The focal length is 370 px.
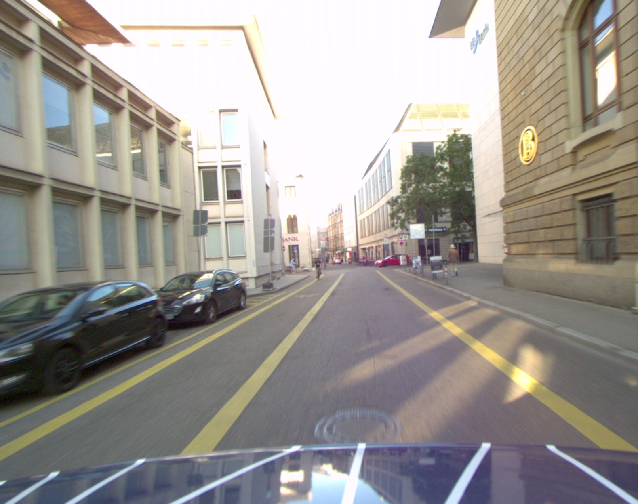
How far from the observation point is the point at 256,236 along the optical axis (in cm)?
2227

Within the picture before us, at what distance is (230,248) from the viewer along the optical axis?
22.1 m

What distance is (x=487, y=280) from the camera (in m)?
15.4

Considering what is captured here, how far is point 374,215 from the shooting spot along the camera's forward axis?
7050 cm

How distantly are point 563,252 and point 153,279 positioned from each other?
51.1 feet

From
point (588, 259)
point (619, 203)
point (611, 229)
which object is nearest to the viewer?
point (619, 203)

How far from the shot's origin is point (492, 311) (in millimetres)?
9618

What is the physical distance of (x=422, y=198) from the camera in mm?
38305

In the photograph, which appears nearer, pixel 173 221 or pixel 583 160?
pixel 583 160

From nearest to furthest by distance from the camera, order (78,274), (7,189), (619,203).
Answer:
(619,203) < (7,189) < (78,274)

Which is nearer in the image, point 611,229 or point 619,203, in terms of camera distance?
point 619,203

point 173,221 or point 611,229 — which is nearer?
point 611,229

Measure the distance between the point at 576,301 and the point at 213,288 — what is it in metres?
9.91

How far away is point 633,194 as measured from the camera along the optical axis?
265 inches

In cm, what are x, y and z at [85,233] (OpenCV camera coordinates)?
(-749, -58, 1314)

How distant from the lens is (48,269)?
1124 cm

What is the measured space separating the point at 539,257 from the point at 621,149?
431 centimetres

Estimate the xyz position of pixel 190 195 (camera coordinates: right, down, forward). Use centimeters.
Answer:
(-681, -309, 2139)

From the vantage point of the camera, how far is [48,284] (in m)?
11.2

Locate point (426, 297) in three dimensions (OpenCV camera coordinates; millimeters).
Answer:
(4115, 1716, 13320)

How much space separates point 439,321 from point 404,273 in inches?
777

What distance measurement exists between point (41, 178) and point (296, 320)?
805 cm

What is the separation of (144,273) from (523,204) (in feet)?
48.9
